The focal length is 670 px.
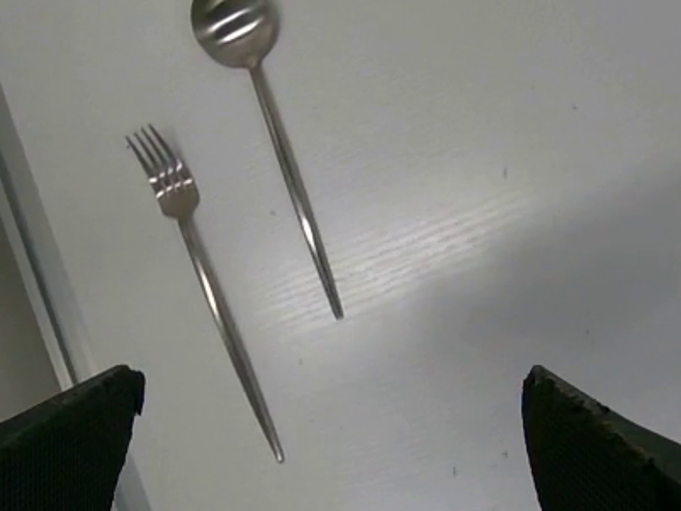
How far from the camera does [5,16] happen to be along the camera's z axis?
1.504 feet

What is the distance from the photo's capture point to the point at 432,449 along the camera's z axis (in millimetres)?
392

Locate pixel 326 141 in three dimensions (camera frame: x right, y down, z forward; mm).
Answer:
(-8, -68, 406)

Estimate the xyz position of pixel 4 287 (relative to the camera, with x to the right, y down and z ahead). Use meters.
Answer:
(-0.241, 0.023, 0.480)

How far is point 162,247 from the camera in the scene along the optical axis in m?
0.432

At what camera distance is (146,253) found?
435mm

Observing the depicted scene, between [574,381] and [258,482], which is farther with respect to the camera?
[258,482]

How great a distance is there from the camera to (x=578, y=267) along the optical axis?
1.220 ft

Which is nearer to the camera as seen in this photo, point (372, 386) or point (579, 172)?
point (579, 172)

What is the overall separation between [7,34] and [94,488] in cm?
42.2

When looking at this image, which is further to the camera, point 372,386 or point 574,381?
point 372,386

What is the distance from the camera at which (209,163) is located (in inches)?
16.68

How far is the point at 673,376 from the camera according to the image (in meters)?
0.360

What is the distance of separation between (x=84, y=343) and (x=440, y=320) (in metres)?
0.242

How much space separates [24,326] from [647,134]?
16.91 inches

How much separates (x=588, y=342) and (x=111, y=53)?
345mm

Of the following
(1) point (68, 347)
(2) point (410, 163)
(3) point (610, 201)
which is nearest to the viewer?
(3) point (610, 201)

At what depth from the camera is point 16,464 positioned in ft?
0.320

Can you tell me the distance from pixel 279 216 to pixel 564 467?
31.2 centimetres

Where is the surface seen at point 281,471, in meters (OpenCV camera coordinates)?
(-0.038, 0.137, 0.415)

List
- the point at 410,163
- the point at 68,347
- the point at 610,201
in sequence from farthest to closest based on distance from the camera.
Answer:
the point at 68,347 → the point at 410,163 → the point at 610,201

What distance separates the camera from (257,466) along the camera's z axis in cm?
41.9
